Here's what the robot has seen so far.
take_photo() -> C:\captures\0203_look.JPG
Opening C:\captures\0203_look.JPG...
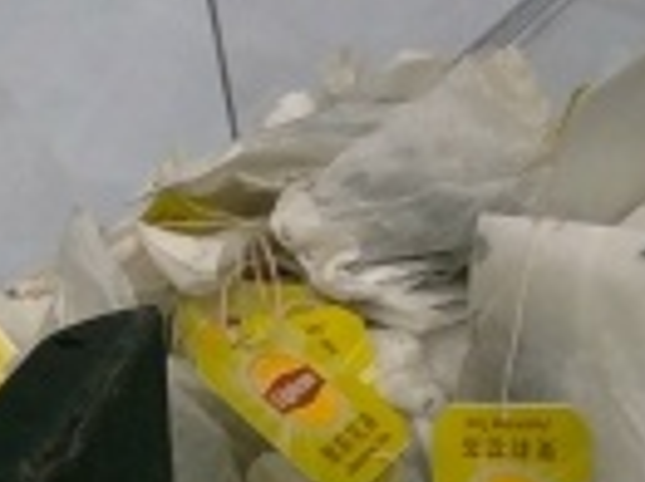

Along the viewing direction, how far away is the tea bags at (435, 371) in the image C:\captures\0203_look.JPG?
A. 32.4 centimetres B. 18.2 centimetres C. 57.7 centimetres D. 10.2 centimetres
B
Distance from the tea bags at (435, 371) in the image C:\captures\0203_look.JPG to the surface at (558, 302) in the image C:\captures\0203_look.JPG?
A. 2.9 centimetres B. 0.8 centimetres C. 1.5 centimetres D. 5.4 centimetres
A
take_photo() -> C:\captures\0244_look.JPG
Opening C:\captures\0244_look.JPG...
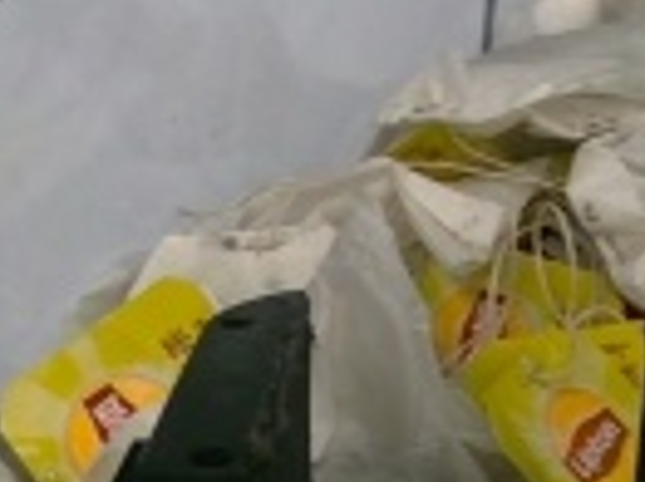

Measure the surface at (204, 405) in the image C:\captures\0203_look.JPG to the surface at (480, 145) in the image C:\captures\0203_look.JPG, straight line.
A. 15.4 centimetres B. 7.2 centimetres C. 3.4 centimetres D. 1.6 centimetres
B
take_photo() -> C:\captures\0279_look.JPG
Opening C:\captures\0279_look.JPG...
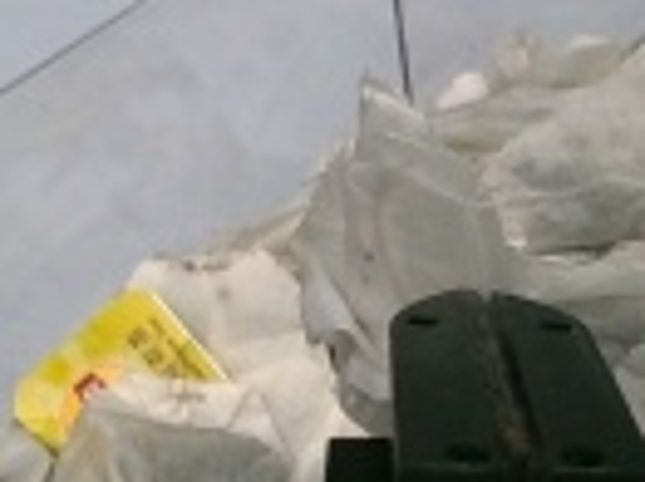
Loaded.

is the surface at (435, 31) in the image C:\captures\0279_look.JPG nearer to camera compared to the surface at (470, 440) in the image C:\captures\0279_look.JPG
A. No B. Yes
A
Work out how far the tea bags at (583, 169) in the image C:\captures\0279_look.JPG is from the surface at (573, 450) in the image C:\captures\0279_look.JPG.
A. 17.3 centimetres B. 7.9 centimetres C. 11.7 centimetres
C
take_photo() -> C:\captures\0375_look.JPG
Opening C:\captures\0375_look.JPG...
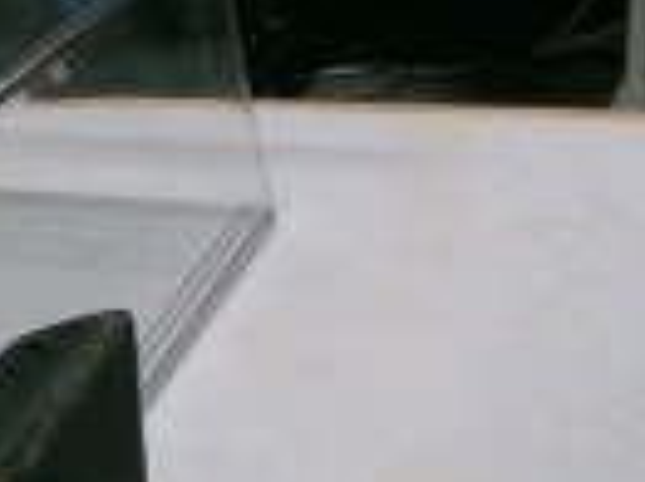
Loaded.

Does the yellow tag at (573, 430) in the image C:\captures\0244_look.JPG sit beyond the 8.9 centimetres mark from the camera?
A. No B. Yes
B
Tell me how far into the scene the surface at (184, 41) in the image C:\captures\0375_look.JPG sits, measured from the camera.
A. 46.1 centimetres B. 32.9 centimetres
B
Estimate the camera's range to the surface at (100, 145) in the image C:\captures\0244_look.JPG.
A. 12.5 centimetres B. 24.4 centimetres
B
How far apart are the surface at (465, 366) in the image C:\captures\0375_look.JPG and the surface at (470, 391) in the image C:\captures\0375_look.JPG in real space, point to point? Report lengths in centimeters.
1.2 centimetres.
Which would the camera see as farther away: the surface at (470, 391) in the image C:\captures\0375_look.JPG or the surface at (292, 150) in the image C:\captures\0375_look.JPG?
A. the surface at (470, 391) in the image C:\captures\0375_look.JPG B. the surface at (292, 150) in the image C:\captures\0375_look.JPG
B
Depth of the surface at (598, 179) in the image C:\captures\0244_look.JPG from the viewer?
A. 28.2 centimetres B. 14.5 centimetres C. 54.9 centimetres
B
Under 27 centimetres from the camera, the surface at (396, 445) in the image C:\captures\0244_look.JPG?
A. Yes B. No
A
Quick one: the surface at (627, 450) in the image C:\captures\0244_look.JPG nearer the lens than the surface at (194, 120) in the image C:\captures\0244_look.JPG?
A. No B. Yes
B
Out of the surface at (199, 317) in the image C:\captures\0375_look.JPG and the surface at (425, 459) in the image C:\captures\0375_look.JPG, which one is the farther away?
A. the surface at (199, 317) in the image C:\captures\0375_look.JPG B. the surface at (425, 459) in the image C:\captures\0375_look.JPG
A
